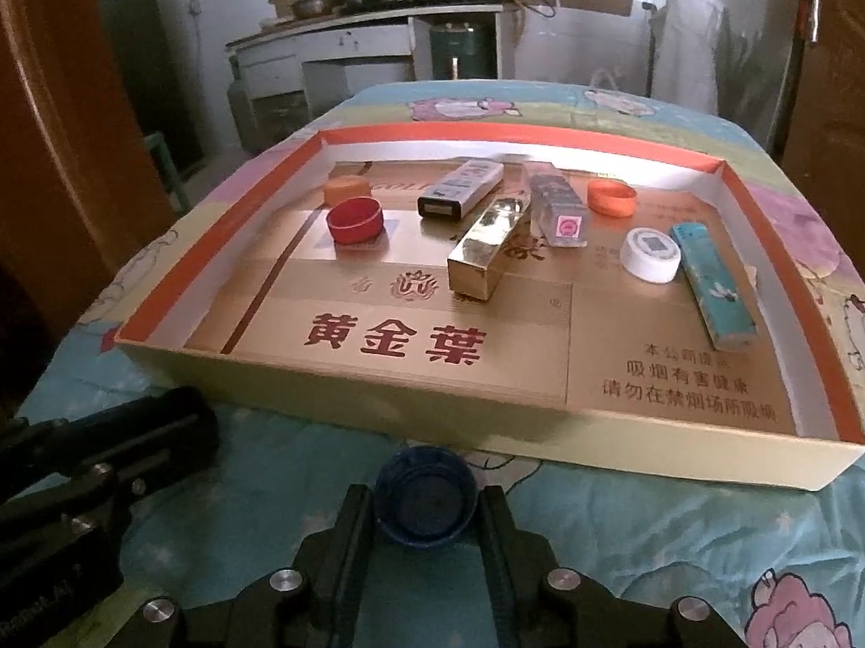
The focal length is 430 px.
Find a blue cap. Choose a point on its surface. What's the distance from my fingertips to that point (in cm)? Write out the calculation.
Where the fingertips would meet: at (432, 504), depth ≈ 12.9 cm
Blue cap: at (425, 507), depth ≈ 11.6 cm
Forward = object depth - fingertip depth = 11.6 - 12.9 = -1.3 cm
Right of the fingertips ≈ -0.2 cm
Down from the fingertips ≈ -0.3 cm
Straight-line distance = sqrt(forward^2 + right^2 + down^2) = sqrt((-1.3)^2 + (-0.2)^2 + (-0.3)^2) = 1.3 cm
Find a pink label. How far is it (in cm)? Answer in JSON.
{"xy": [569, 227], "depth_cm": 18.6}
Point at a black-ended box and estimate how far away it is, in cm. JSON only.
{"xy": [462, 187], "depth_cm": 21.9}
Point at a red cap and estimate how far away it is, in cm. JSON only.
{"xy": [355, 222], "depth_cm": 21.5}
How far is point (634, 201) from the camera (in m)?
0.21
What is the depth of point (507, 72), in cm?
138.0
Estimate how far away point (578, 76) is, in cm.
148.8
